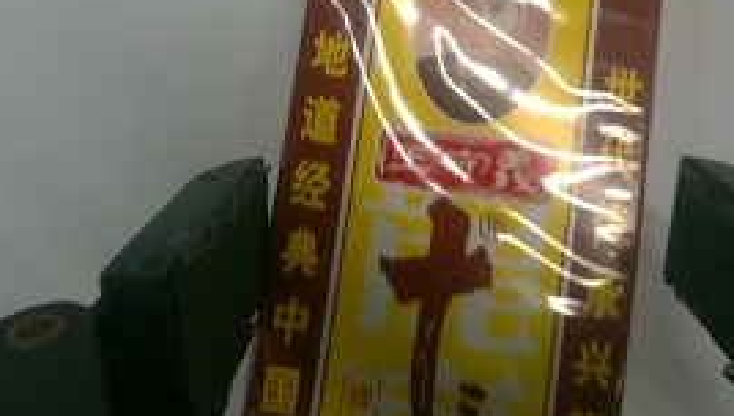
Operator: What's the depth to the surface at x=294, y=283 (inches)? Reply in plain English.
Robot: The surface at x=294, y=283 is at a depth of 3.4 in.
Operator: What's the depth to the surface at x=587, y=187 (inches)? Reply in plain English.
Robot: The surface at x=587, y=187 is at a depth of 3.8 in.
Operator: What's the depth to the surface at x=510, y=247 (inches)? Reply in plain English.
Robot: The surface at x=510, y=247 is at a depth of 3.8 in.
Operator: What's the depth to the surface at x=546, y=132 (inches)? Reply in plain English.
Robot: The surface at x=546, y=132 is at a depth of 3.8 in.
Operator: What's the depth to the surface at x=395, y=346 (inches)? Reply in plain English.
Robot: The surface at x=395, y=346 is at a depth of 3.3 in.
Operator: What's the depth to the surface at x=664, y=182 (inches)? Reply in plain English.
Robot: The surface at x=664, y=182 is at a depth of 4.5 in.
